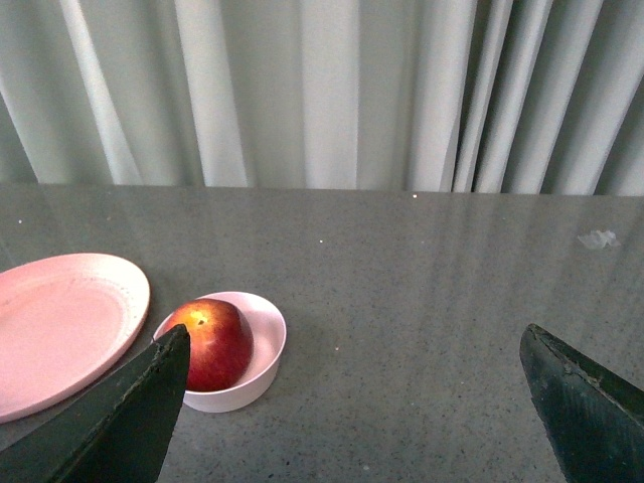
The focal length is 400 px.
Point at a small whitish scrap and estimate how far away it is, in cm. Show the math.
Pixel: (600, 238)
Edge pixels: (579, 239), (617, 239)
Size in pixels = 617 - 579 = 38 px
Actual size ≈ 5.6 cm
Distance = focal length * actual size / size in pixels = 400 * 5.6 / 38 = 58.9 cm
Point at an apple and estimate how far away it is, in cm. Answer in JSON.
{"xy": [210, 343], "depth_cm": 33.0}
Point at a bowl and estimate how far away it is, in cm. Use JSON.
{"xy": [264, 333], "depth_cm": 40.2}
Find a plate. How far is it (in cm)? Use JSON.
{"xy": [59, 323], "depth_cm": 43.5}
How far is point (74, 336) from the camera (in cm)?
42.0
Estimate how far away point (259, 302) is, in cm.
41.6
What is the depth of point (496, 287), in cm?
48.9
